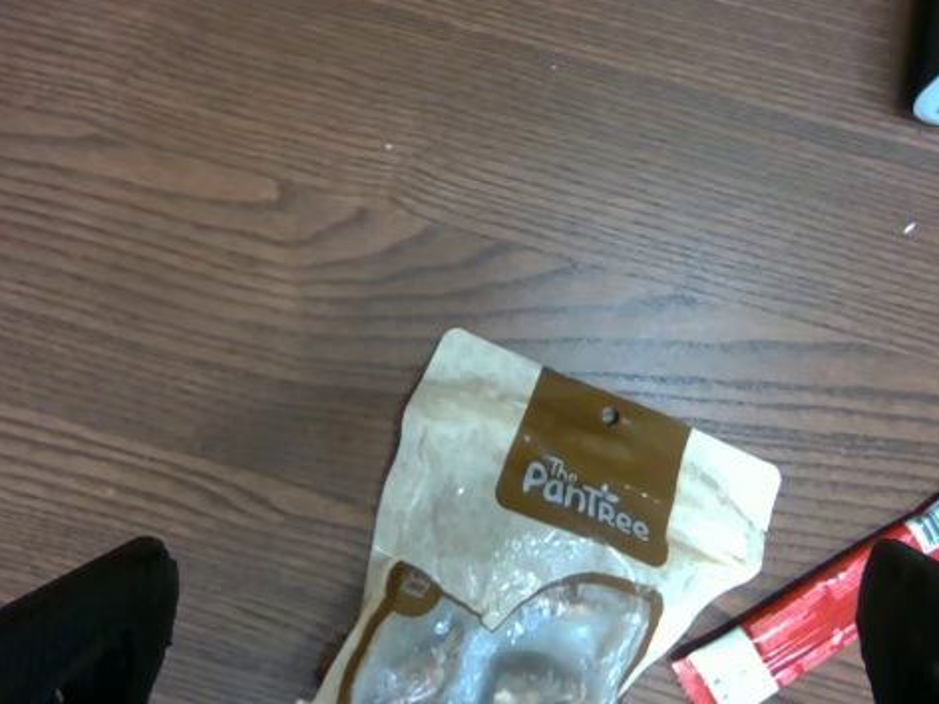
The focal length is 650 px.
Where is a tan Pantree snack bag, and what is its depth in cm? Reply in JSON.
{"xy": [571, 524], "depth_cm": 24.5}
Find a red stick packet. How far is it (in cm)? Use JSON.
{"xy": [788, 635], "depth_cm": 26.6}
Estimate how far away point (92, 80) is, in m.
0.28
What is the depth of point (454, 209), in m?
0.28
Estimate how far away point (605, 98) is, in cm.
29.2
